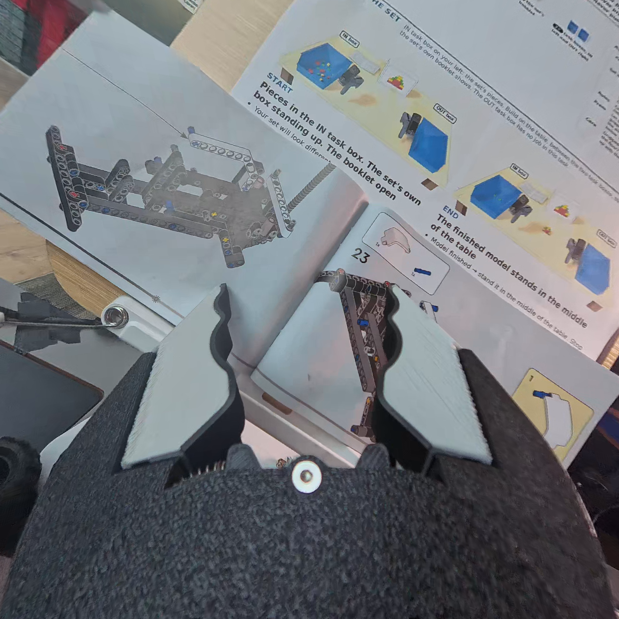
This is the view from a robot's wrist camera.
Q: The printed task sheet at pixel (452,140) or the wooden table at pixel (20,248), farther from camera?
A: The wooden table.
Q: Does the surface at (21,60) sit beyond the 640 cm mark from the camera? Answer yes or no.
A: No.
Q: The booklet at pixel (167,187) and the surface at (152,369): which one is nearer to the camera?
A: The surface at (152,369).
